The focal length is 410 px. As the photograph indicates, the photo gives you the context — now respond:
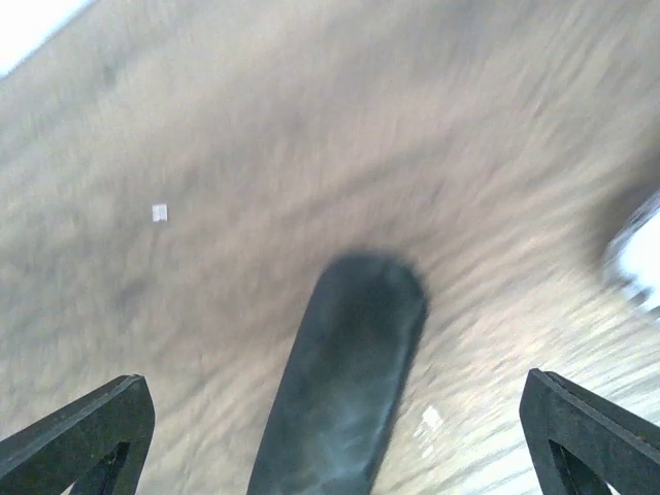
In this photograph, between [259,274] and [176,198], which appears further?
[176,198]

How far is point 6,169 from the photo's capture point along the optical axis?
0.373 m

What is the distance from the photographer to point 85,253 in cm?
32.3

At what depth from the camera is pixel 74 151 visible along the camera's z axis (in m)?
0.347

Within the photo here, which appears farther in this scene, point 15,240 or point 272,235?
point 15,240

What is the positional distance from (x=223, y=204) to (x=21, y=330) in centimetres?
21.2

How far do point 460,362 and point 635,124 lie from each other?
0.155m

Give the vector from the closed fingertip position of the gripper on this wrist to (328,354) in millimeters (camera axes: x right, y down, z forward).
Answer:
(-3, 17, 108)

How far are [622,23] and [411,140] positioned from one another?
12.7 cm

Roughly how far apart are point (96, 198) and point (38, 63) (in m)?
0.173

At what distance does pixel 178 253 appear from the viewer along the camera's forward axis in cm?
29.1

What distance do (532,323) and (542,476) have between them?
13.8cm

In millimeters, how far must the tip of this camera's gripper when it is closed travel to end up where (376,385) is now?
110

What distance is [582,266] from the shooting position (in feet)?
0.677

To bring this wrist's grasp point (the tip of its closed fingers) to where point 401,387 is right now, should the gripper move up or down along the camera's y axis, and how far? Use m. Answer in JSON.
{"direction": "down", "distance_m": 0.034}

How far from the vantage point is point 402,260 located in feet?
0.779

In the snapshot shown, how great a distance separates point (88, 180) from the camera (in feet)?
1.098

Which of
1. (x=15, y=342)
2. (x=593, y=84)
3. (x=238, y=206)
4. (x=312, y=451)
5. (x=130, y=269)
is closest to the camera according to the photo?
(x=312, y=451)

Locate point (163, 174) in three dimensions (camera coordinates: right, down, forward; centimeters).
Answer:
(-13.1, -5.9, 30.9)

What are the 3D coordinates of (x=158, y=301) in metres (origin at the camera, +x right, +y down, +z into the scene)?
(-0.127, 0.036, 0.290)

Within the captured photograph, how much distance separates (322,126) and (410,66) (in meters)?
0.068

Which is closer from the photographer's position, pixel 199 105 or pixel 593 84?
pixel 593 84

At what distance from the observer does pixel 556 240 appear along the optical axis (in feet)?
0.696

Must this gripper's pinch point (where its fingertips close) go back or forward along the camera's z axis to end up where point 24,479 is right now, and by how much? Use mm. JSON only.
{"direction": "back", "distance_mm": 37}

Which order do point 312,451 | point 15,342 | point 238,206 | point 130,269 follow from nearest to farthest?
point 312,451
point 238,206
point 130,269
point 15,342

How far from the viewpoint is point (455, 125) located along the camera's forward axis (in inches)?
9.47

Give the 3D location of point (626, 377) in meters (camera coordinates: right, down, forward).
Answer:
(0.141, 0.061, 0.192)
